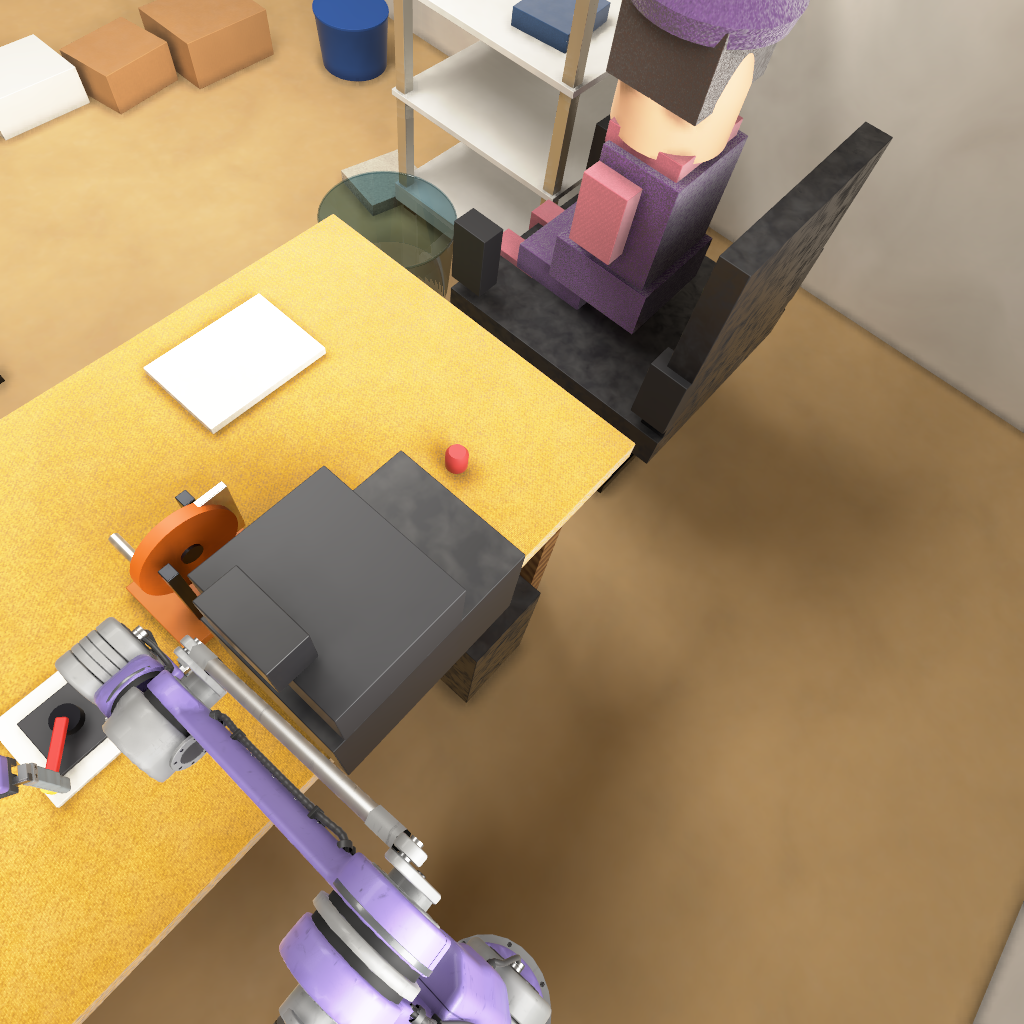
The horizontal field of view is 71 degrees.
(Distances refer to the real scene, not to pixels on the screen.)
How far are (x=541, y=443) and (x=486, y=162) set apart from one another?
1.76 meters

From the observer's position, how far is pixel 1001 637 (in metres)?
2.17

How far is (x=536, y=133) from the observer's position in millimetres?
2282

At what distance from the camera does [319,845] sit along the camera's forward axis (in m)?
0.56

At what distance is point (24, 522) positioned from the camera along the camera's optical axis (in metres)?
1.23

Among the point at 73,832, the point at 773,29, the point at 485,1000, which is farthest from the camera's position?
the point at 773,29

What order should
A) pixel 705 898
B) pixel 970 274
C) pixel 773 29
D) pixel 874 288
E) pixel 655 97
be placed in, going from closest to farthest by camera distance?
pixel 773 29 → pixel 655 97 → pixel 705 898 → pixel 970 274 → pixel 874 288

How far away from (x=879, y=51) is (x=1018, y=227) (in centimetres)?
66.7

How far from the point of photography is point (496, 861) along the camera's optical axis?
1.74 m

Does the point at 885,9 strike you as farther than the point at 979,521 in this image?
No

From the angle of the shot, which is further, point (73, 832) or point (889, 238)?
point (889, 238)

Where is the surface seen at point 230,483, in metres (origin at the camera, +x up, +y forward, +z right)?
(0.052, 1.306, -0.512)

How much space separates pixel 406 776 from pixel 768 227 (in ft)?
4.89

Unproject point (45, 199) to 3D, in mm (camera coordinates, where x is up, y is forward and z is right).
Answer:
(1108, 2544, -1654)

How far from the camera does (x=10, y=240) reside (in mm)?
2442

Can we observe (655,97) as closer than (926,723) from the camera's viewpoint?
Yes

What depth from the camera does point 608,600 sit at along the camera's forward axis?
2085 millimetres

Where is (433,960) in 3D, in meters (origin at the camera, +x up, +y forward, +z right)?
(-0.318, 0.508, -0.056)

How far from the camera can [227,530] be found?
3.714ft

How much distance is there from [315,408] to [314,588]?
0.61m

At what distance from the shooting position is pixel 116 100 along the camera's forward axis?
2738mm

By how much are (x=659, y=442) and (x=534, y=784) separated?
3.027 ft

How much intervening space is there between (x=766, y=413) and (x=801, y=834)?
133.0cm
